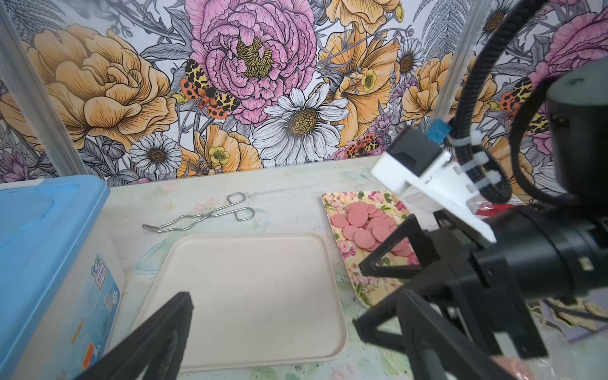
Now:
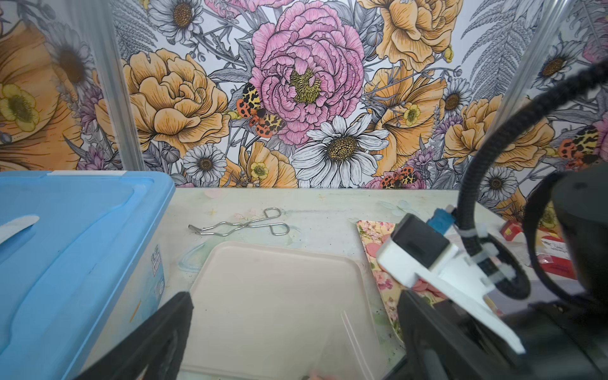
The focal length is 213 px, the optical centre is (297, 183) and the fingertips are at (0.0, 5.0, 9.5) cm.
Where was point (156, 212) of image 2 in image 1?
[84, 221]
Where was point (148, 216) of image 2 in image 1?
[73, 227]
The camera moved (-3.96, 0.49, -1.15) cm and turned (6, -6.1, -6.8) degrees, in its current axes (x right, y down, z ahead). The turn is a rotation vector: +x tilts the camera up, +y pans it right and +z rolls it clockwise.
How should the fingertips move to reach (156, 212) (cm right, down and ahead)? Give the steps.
Same point in image 1: (84, 221)
Lens distortion: small
Corrected for the turn = (84, 221) rotated by (-6, 6.1, 6.8) degrees = (118, 217)
Shift in x = 118 - 156 = -38 px
Pixels from centre = 118 - 297 = -179 px
Depth = (focal length * move right - pixels from centre * move ahead) / shift = (213 * (-3.96) - (-179) * (-1.15)) / (-38) = (-843.48 - 205.85) / (-38) = -1049.33 / (-38) = 27.6 cm
Right of the camera ~ -18.3 cm
Down from the camera ~ 3.5 cm
From the fingertips = (right, down, depth) - fingertips = (-18.3, 3.5, 27.6) - (0.0, 5.0, 9.5) = (-18.3, -1.5, 18.1) cm
Between the fingers? no
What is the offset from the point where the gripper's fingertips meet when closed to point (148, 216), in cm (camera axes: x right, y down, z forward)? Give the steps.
Same point in image 1: (73, 227)
Lens distortion: small
Corrected for the turn = (73, 227) rotated by (-6, 6.1, 6.8) degrees = (108, 221)
Shift in x = 108 - 148 = -40 px
Pixels from centre = 108 - 297 = -189 px
Depth = (focal length * move right - pixels from centre * move ahead) / shift = (213 * (-3.96) - (-189) * (-1.15)) / (-40) = (-843.48 - 217.35) / (-40) = -1060.83 / (-40) = 26.5 cm
Right of the camera ~ -18.6 cm
Down from the camera ~ 3.8 cm
From the fingertips = (right, down, depth) - fingertips = (-18.6, 3.8, 26.5) - (0.0, 5.0, 9.5) = (-18.6, -1.2, 17.0) cm
Between the fingers? no
